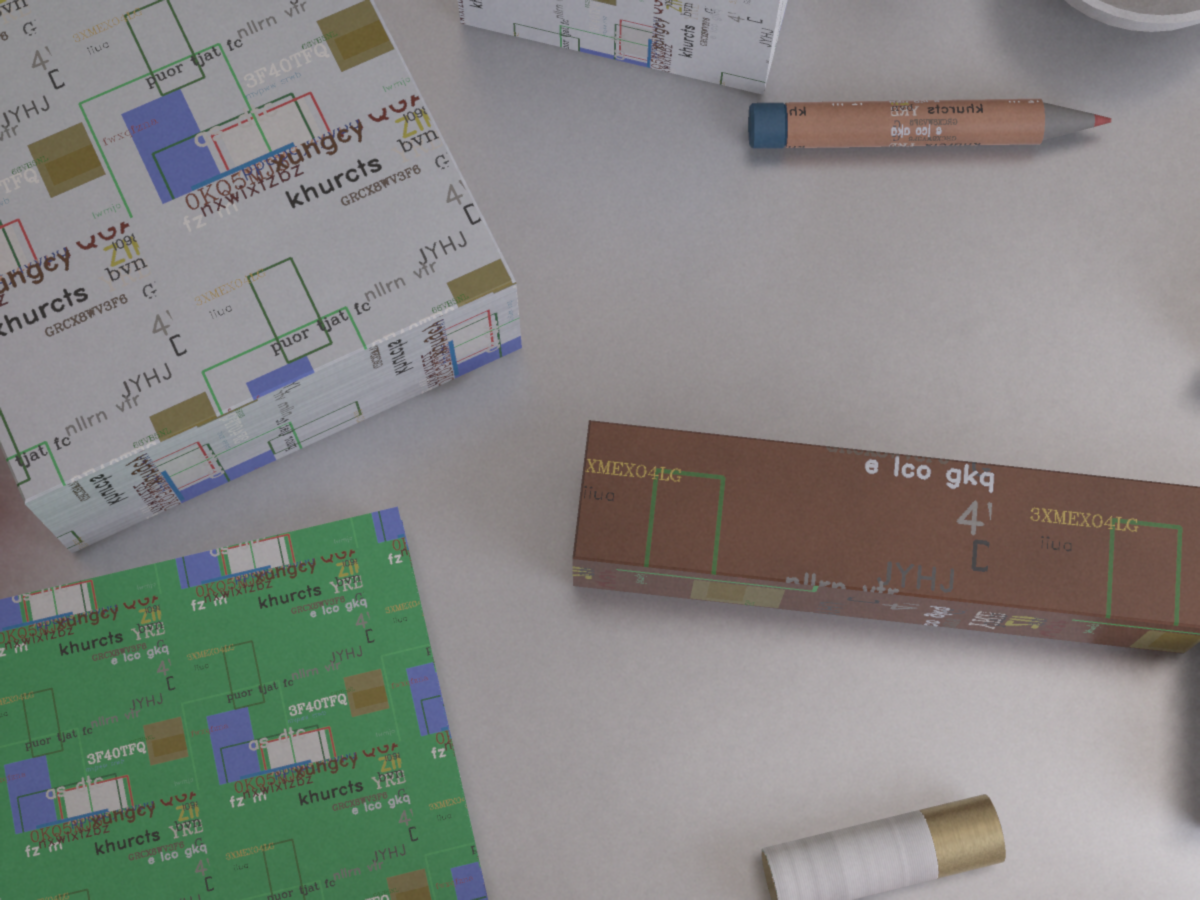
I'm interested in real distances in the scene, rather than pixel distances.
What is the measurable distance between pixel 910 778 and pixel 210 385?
0.24 meters

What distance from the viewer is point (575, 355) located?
2.341 feet

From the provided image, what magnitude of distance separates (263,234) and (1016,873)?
0.979ft

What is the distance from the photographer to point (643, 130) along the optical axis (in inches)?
28.98

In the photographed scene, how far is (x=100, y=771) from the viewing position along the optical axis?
0.66 metres

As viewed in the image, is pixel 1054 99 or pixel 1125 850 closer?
pixel 1125 850

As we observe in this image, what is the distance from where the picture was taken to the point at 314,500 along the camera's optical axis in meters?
0.70

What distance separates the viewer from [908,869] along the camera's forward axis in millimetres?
649

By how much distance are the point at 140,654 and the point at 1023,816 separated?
274 millimetres

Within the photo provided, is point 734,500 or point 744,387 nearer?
point 734,500

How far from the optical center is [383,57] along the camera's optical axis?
2.214ft

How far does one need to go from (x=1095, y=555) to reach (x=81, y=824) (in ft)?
1.02

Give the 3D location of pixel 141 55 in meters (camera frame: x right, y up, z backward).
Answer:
(-0.141, 0.121, -0.675)

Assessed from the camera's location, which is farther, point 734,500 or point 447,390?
point 447,390

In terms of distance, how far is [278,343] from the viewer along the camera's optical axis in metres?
0.65

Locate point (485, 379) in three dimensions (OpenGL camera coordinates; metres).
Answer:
(-0.037, 0.023, -0.711)

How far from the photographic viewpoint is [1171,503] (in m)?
0.66
